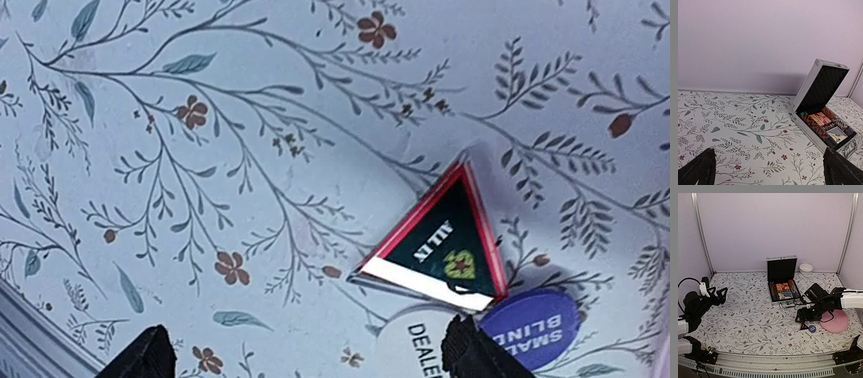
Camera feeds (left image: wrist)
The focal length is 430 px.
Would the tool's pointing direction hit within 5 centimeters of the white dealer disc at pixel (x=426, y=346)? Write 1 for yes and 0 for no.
0

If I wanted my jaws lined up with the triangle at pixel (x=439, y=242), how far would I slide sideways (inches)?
right: 2.0 inches

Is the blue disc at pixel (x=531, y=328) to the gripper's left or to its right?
right

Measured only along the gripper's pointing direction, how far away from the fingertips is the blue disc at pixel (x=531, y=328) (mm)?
28 millimeters

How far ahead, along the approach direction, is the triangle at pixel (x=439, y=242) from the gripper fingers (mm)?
57 millimeters

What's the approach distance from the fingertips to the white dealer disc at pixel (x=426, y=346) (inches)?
1.7 inches

